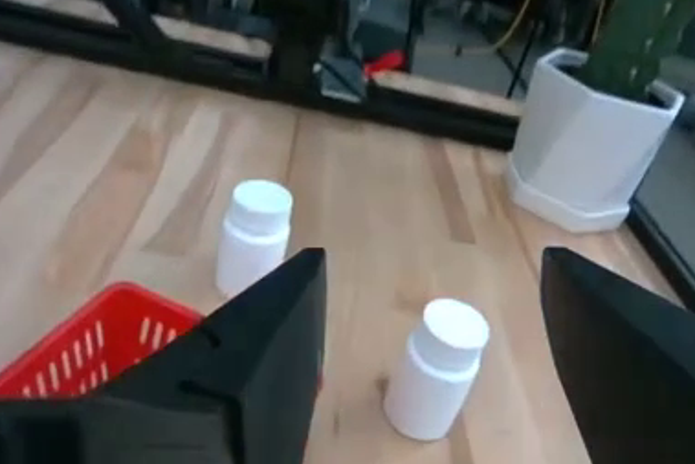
How far left or right of the fingertips is the white pot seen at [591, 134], in mm? I need to move sideways to line up with the white pot, and the move is 162 millimetres right.
Is my hand nearer to the white bottle seen at [433, 380] or to the cap seen at [261, 198]? Of the white bottle seen at [433, 380] and the cap seen at [261, 198], the one with less distance to the fingertips is the white bottle.
What's the camera's distance to the basket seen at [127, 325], in mm? Measured from the camera, the basket is 287 millimetres away.
How do I reposition the tool tip sideways and up or down so it's aimed at the basket, in mm? Relative to where the gripper currently aims, the basket lies 139 millimetres left and 112 millimetres down.
Is the white pot still farther away than 250 millimetres along the line the tool tip is pointing? Yes.
